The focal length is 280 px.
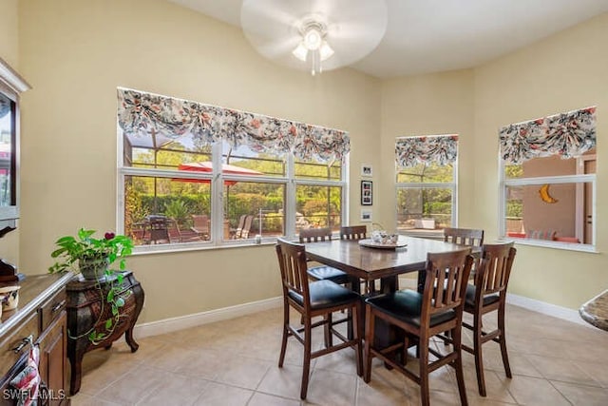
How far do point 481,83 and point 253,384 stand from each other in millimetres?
4315

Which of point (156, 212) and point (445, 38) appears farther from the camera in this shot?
point (445, 38)

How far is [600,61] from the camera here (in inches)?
106

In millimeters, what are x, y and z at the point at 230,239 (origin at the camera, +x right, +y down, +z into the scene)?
(-792, 388, 2963)

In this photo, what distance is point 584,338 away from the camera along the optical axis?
8.23ft

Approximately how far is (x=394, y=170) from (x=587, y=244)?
7.17 ft

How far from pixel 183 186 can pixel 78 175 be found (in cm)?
81

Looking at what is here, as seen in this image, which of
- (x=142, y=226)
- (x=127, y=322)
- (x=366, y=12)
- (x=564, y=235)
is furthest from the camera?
(x=564, y=235)

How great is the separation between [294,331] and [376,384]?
647mm

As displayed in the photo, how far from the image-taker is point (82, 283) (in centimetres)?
186

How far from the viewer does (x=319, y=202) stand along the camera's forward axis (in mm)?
3596

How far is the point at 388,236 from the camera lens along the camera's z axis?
2.49m

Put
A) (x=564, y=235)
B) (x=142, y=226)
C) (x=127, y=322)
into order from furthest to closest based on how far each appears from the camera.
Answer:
(x=564, y=235) > (x=142, y=226) > (x=127, y=322)

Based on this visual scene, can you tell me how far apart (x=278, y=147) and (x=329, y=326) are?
1.93 m

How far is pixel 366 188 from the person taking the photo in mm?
3891

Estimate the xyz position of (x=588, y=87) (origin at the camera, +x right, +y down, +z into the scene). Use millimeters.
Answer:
(2867, -1158, 2777)

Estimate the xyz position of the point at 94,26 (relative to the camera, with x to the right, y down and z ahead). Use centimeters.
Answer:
(-174, -147, 229)

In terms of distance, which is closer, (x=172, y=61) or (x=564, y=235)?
(x=172, y=61)

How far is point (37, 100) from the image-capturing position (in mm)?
2100

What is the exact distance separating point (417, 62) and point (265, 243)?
10.00ft

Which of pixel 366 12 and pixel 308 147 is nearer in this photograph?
pixel 366 12

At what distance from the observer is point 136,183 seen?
2514 mm

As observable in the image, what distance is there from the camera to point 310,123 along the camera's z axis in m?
3.40
